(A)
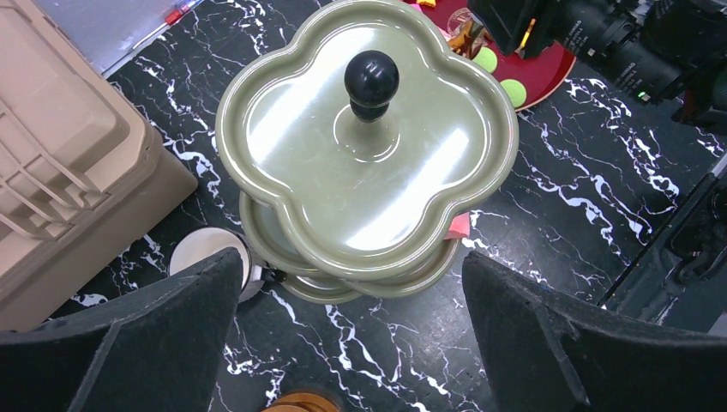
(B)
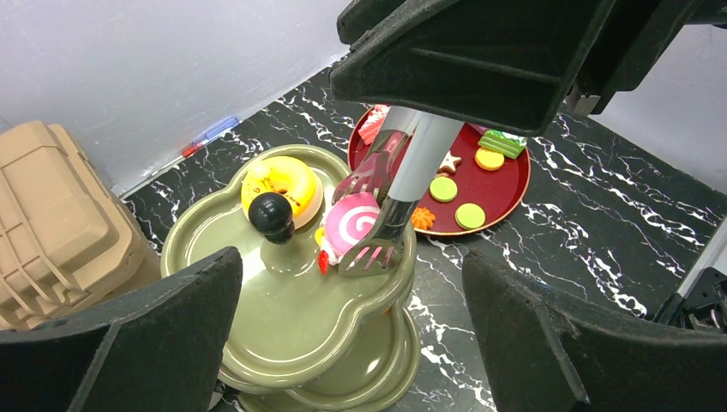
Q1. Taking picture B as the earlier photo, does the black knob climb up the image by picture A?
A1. yes

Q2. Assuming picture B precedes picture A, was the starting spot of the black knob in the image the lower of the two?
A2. yes

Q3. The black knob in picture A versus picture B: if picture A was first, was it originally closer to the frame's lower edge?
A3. no

